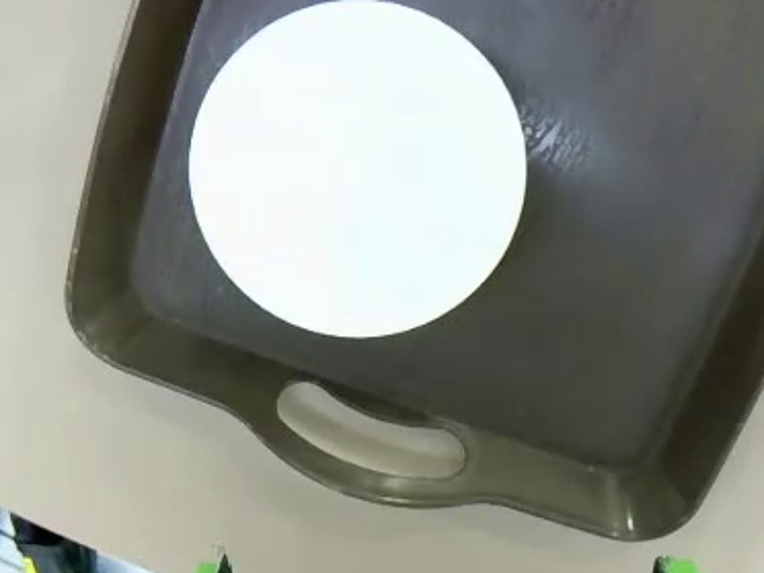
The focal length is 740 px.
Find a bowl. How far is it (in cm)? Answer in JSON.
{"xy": [358, 167], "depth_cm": 23.4}
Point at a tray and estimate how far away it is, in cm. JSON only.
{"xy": [734, 173], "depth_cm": 27.7}
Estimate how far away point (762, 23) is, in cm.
25.4
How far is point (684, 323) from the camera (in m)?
0.301
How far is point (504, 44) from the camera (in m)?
0.266
